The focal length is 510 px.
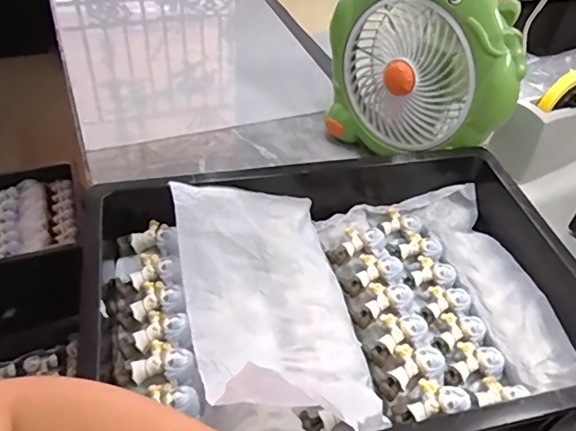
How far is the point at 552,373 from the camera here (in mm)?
457

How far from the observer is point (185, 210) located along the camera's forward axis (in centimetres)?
49.3

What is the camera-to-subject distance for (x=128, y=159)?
0.751 metres

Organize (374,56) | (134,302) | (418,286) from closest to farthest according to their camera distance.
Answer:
(134,302) → (418,286) → (374,56)

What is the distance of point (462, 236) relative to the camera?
57.1cm

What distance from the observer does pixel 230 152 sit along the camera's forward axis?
0.750 metres

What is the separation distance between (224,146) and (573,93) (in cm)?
47.8

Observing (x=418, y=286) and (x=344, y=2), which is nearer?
(x=418, y=286)

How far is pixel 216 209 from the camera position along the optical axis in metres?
0.498

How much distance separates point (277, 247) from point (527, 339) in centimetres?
25.3

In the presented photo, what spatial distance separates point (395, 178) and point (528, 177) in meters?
0.196

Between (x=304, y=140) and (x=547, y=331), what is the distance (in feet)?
1.418

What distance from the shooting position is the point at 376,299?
484 mm

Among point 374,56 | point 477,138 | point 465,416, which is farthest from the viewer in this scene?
point 374,56

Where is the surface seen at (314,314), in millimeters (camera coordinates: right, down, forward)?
(24, 89, 462)

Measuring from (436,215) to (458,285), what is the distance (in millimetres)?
100

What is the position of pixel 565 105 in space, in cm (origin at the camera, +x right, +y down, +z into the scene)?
(37.0, -14.7, 67.2)

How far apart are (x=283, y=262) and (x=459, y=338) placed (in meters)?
0.184

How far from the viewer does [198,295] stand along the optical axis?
46.3cm

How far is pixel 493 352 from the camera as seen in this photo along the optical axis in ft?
1.534

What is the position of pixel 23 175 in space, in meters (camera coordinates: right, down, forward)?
(-0.858, -0.128, 1.714)

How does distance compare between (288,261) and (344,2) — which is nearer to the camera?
(288,261)

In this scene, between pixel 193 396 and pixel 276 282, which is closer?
pixel 193 396
